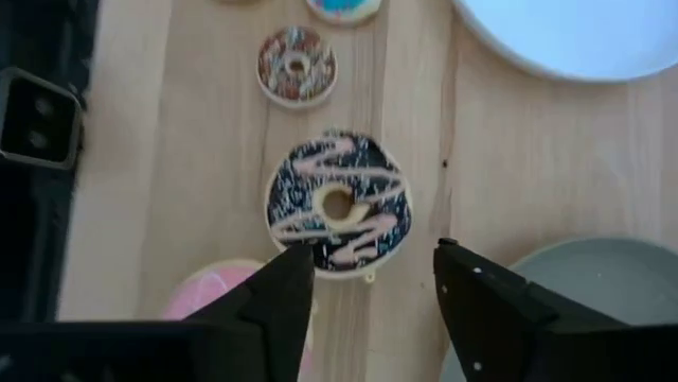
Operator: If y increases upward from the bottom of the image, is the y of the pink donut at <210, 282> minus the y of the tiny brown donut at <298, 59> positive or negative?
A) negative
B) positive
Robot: A
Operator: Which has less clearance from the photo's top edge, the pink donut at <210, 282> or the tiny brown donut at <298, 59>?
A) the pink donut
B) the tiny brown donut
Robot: B
